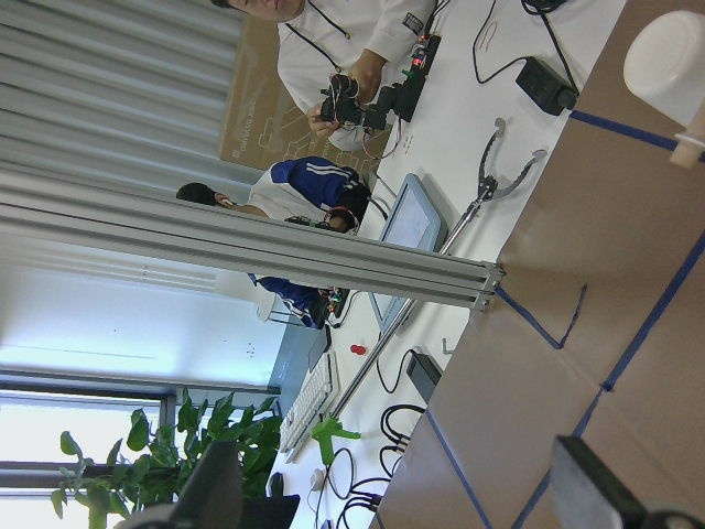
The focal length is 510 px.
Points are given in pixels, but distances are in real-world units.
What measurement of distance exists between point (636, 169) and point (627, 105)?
0.252ft

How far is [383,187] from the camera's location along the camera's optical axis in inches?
50.69

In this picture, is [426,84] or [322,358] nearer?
[426,84]

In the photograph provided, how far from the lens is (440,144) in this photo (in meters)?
1.063

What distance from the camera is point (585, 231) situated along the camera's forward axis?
1.883 ft

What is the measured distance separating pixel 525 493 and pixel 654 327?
24.9 cm

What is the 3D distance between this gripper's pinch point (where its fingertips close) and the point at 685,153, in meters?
0.250

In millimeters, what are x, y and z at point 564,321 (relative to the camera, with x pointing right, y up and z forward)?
(238, -64, 581)

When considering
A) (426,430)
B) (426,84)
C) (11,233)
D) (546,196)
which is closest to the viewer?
(11,233)

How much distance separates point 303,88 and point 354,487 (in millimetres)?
1094

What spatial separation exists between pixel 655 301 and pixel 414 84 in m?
0.845

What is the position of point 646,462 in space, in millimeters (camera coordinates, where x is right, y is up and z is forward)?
(265, -180, 465)

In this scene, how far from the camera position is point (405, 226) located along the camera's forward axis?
3.504 ft

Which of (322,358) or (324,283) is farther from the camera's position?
(322,358)

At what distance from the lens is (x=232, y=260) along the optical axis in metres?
0.565

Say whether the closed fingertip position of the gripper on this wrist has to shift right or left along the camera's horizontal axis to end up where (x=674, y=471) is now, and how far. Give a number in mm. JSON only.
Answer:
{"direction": "right", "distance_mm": 265}

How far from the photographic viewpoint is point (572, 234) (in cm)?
59.2

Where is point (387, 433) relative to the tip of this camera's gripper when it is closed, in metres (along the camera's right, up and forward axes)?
(0.049, -0.258, 0.798)

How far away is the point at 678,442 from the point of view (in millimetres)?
442

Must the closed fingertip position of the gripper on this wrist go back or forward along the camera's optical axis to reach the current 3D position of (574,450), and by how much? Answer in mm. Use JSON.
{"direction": "back", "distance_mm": 27}

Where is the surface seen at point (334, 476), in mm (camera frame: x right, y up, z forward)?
(-51, -522, 1262)

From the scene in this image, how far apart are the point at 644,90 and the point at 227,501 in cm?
36.2

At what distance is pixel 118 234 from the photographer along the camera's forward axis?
0.525 metres

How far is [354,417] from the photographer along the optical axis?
3.969ft

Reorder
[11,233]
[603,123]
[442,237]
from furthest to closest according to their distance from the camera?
[442,237] → [603,123] → [11,233]

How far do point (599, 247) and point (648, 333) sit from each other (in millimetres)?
109

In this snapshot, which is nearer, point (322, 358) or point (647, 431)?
point (647, 431)
